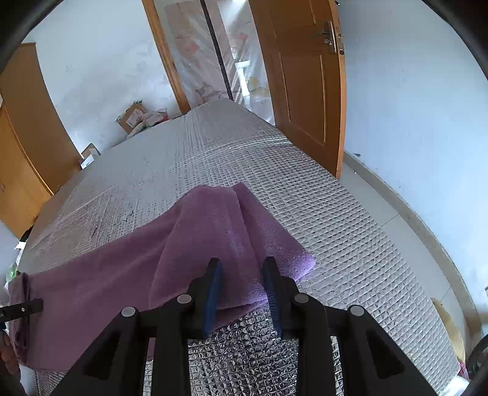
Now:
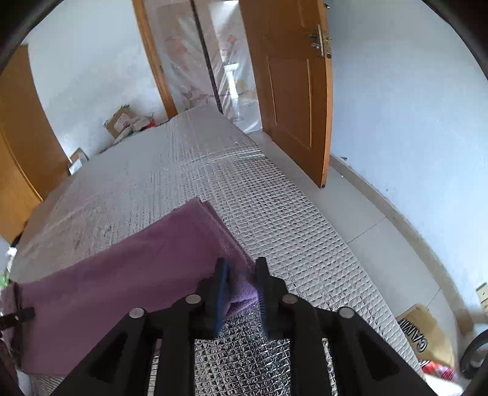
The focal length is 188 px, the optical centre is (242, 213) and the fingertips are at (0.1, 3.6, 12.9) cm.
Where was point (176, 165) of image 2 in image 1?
[192, 155]
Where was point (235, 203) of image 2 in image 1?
[268, 185]
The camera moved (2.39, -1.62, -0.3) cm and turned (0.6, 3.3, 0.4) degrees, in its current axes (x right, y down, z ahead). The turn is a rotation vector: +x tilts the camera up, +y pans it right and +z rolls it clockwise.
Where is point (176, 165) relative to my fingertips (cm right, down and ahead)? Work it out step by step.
In image 1: (192, 155)
Lens distortion: too large to triangulate
Estimated depth ≈ 27.5 cm
Right of the camera ≈ -10.3 cm
Down from the camera ≈ -7.6 cm
Offset = (right, down, depth) − fingertips = (-10.3, -7.6, 27.5) − (0.1, 3.6, 12.9) = (-10.4, -11.2, 14.6) cm
Between the fingers? no
